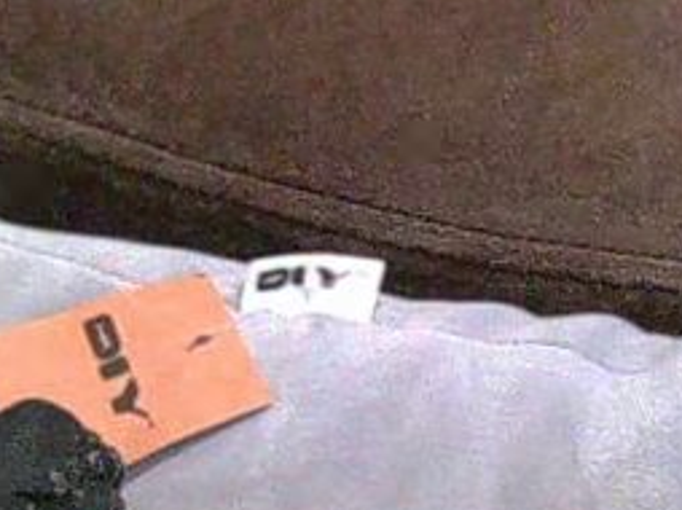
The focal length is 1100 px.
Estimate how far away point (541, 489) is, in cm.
19.2
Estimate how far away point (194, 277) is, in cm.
23.4
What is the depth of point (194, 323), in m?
0.23
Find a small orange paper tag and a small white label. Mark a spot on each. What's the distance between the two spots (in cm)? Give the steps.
Small orange paper tag: pixel (149, 363), depth ≈ 21.9 cm
Small white label: pixel (339, 285), depth ≈ 22.7 cm
Offset in the image plane ≈ 4.1 cm
Depth offset = 22.7 - 21.9 = 0.8 cm
Straight-line distance = √(offset in the image plane² + depth offset²) = √(4.1² + 0.8²) = 4.2 cm
